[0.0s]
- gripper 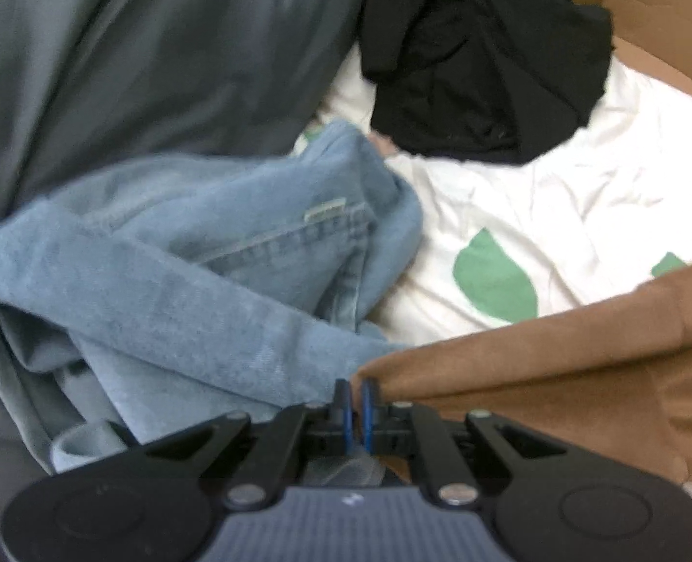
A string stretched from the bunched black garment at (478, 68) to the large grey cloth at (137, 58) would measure 0.284 m.
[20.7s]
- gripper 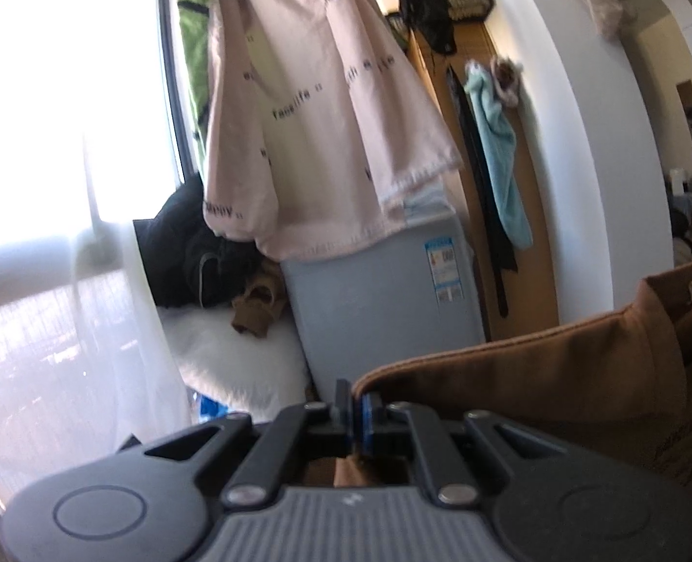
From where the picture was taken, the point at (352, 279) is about 0.906 m away.
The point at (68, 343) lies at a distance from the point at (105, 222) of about 0.334 m.
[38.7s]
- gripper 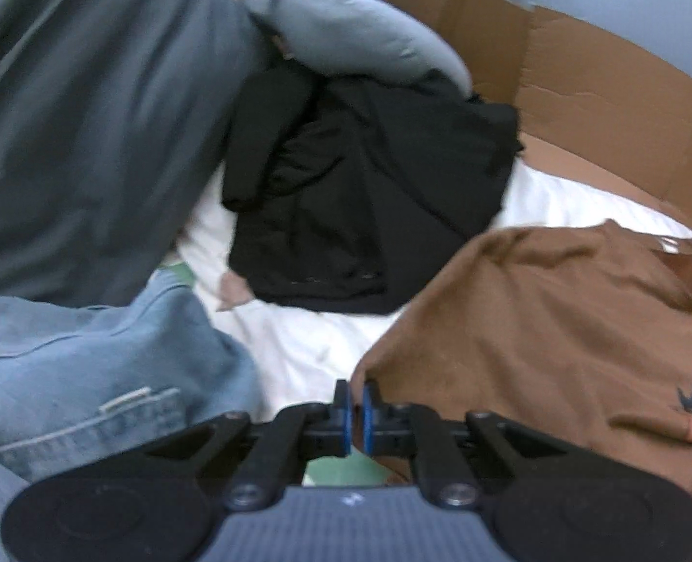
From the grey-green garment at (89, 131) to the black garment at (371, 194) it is 0.230 m.
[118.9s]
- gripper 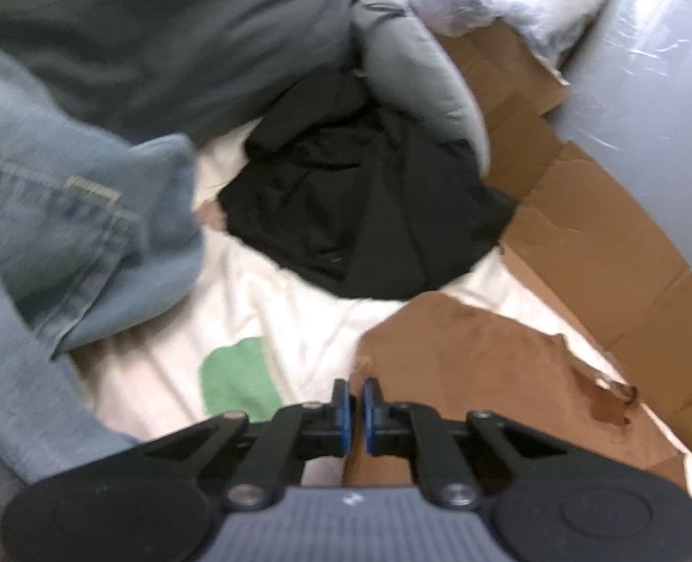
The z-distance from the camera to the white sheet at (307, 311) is 0.247 m.
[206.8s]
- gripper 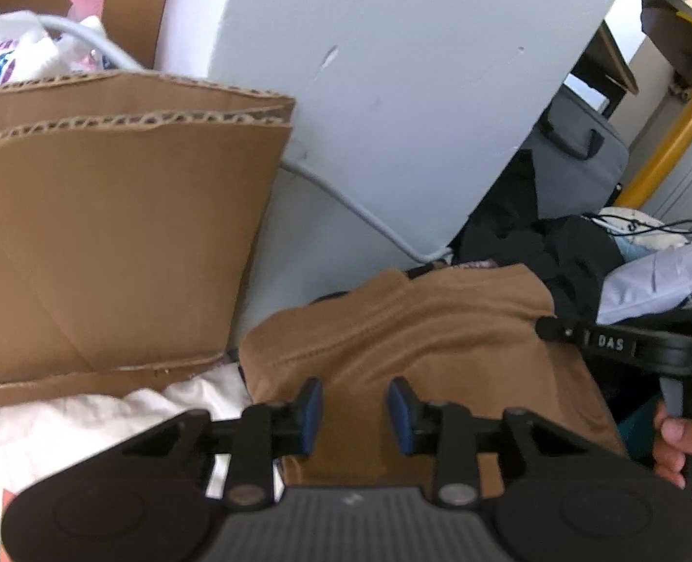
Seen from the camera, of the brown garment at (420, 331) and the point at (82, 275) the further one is the brown garment at (420, 331).
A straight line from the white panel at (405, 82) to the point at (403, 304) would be 0.115 m long.
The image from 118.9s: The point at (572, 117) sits 0.464 m from the camera.
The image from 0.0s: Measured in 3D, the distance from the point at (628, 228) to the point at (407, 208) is 0.204 m.
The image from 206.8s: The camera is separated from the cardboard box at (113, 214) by 0.110 m.
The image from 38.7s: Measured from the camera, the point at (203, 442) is 0.080 m away.
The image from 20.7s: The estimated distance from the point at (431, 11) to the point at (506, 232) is 0.734 m.
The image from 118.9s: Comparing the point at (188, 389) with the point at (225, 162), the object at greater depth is the point at (225, 162).
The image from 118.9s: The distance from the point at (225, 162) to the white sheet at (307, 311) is 0.171 m.
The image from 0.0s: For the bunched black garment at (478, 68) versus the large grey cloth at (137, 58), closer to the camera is the large grey cloth.
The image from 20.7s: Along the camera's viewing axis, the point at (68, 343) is 0.608 m out.
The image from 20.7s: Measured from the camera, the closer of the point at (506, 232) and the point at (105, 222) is the point at (105, 222).
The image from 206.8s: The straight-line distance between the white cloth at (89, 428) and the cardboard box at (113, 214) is 0.170 m.
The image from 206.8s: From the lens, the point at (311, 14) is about 0.115 m away.
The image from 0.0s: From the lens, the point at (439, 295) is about 0.255 m away.
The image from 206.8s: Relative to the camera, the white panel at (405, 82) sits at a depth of 0.162 m.
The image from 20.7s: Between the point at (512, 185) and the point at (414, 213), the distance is 0.396 m.
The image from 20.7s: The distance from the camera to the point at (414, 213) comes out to 0.869 m.
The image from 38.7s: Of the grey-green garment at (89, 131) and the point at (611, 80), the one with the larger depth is the point at (611, 80).
